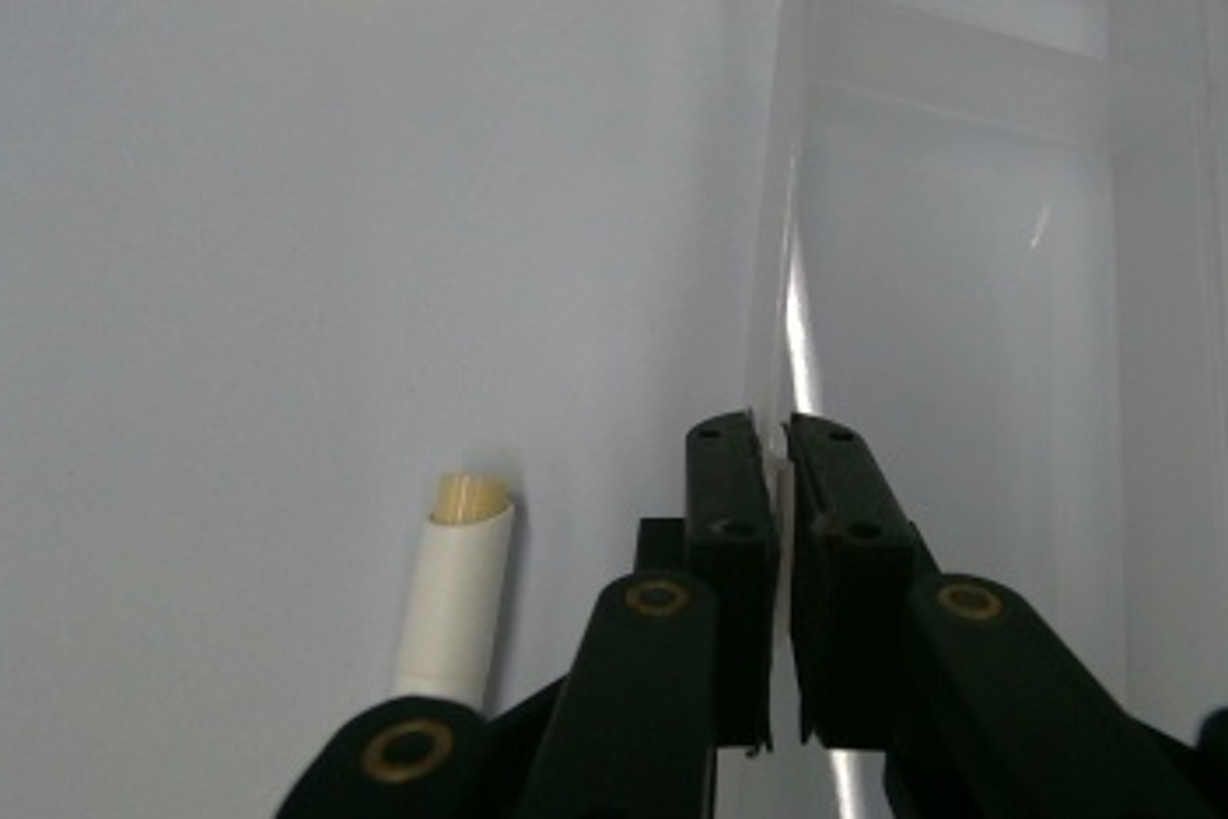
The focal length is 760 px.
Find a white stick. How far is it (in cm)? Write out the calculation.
Position in the image: (453, 586)
Endpoints: (414, 578), (503, 594)
Span in pixels = √((503 - 414)² + (594 - 578)²) = 90 px
True span ≈ 1.3 cm
Distance = focal length · true span / span in pixels = 760 · 1.3 / 90 = 11.0 cm
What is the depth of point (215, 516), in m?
0.118
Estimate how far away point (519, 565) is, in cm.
12.0
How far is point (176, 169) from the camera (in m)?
0.130
